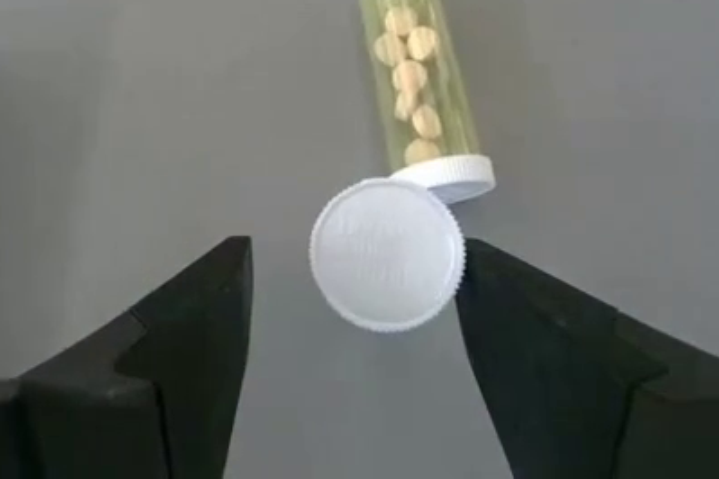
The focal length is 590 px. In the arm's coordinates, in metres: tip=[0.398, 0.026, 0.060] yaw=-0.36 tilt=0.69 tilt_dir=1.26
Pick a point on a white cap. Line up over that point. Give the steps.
White cap: pixel (388, 245)
Where the gripper would land: (356, 261)
Error right in the picture ≈ 0.005 m
Error up in the picture ≈ 0.000 m
Picture right, in the arm's axes = (cos(yaw), sin(yaw)) = (cos(-0.36), sin(-0.36)) = (0.936, -0.352)
Picture up, in the arm's axes = (-sin(yaw), cos(yaw)) = (0.352, 0.936)
Move = error right * picture right + error up * picture up = 0.005 * (0.936, -0.352) + 0.000 * (0.352, 0.936) = (0.005, -0.002) m
Goal = tip + move = (0.398, 0.026) + (0.005, -0.002) = (0.403, 0.024) m
Distance to move = sqrt(0.005^2 + (-0.002)^2) = 0.005 m
Lined up before moving (within 0.02 m)? 0.005 < 0.02, so yes
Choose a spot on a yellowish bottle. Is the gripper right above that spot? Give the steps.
Yellowish bottle: pixel (438, 161)
Where the gripper would land: (356, 261)
Error right in the picture ≈ 0.022 m
Error up in the picture ≈ 0.029 m
Picture right, in the arm's axes = (cos(yaw), sin(yaw)) = (cos(-0.36), sin(-0.36)) = (0.936, -0.352)
Picture up, in the arm's axes = (-sin(yaw), cos(yaw)) = (0.352, 0.936)
Move = error right * picture right + error up * picture up = 0.022 * (0.936, -0.352) + 0.029 * (0.352, 0.936) = (0.031, 0.019) m
Goal = tip + move = (0.398, 0.026) + (0.031, 0.019) = (0.429, 0.045) m
Distance to move = sqrt(0.031^2 + 0.019^2) = 0.036 m
Lined up (within 0.02 m)? 0.036 >= 0.02, so no
